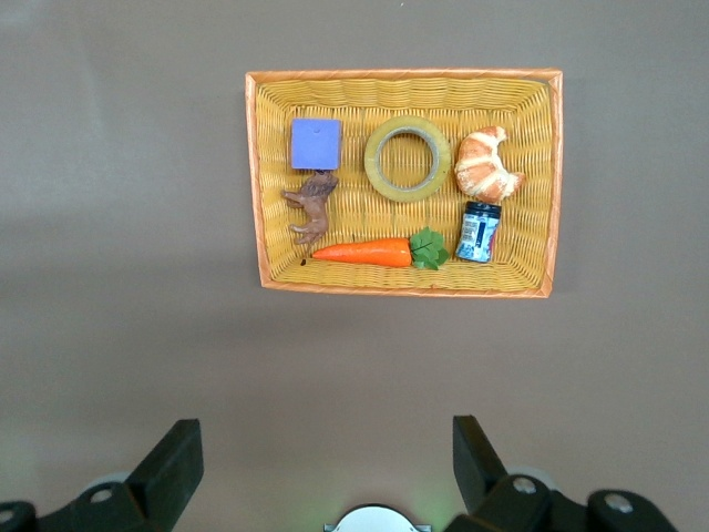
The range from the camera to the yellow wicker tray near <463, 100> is fifty-six centimetres.
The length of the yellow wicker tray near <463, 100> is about forty centimetres.
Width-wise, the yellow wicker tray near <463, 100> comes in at twenty-eight centimetres.
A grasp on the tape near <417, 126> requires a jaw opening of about eleven centimetres.
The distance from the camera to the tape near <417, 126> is fifty-six centimetres.
